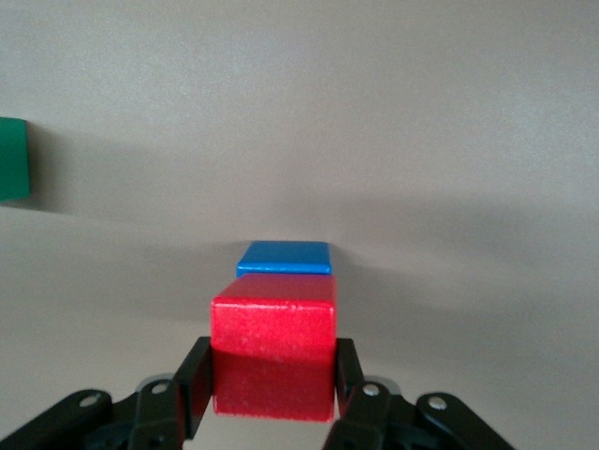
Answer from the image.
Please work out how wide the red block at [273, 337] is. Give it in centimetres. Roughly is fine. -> 5 centimetres
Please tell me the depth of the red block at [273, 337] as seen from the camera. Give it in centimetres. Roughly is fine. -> 14 centimetres
